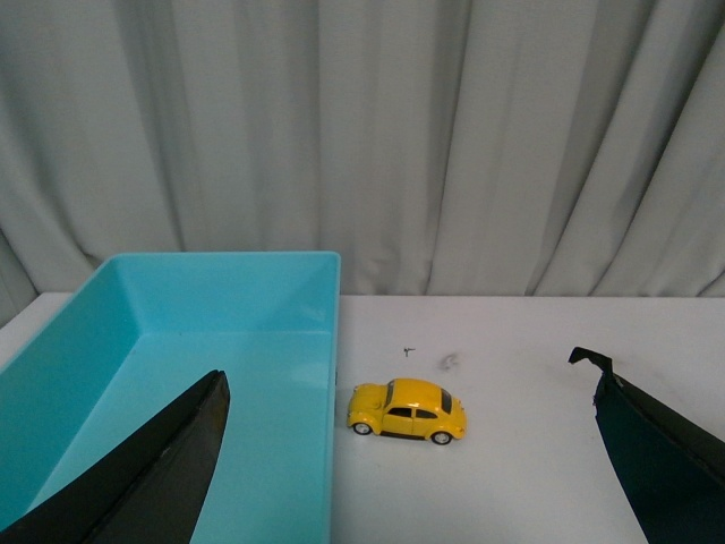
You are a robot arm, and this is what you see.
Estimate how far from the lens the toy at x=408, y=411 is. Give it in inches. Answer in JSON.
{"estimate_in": 15.3}
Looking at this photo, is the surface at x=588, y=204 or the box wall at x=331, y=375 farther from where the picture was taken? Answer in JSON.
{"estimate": "surface at x=588, y=204"}
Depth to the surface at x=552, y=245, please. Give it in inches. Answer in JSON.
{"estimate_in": 21.8}
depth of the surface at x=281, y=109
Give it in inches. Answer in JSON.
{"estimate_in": 17.6}
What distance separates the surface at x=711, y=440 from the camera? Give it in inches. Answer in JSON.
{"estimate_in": 3.0}
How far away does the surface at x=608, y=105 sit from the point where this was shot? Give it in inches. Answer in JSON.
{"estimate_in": 18.0}
